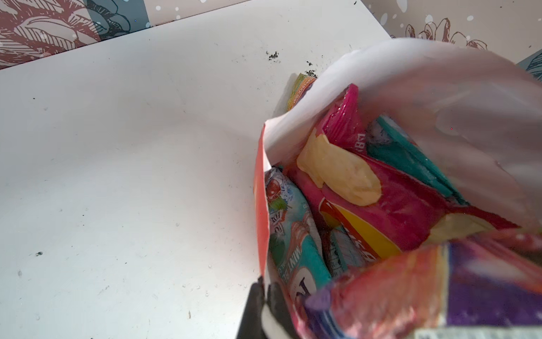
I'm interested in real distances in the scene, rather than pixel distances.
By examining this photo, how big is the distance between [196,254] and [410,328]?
29.9 centimetres

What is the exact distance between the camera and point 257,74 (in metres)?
0.45

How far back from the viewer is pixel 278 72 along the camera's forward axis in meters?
0.47

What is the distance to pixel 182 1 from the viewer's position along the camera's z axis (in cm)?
43.5

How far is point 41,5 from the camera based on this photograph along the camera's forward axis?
0.31 meters

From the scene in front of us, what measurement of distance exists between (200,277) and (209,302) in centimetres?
3.1

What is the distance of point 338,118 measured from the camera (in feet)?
0.56

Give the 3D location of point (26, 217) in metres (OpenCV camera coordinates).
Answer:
(-0.304, 0.056, 0.290)

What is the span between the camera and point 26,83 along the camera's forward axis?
333mm

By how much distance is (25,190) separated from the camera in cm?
29.8

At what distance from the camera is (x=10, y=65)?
34.5 cm

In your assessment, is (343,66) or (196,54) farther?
(196,54)

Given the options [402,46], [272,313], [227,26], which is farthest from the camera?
[227,26]

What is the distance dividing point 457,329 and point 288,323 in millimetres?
49

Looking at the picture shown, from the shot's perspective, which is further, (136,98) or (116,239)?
(136,98)

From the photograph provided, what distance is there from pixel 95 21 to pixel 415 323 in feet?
1.70

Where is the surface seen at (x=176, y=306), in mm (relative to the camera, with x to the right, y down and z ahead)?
(-120, 162, 309)
